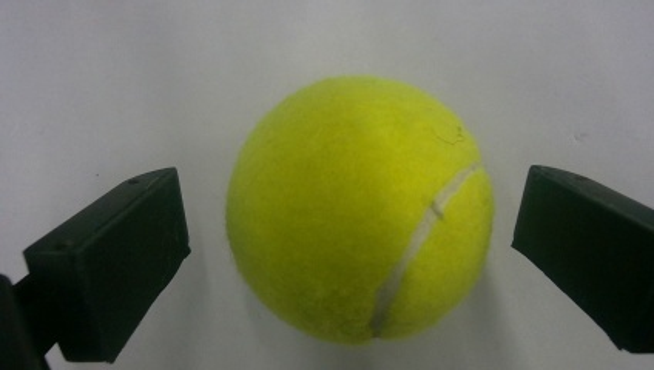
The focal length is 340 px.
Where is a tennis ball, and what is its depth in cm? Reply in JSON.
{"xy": [360, 196], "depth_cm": 5.9}
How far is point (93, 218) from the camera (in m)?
0.063
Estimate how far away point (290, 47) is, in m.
0.134
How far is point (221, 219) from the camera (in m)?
0.124
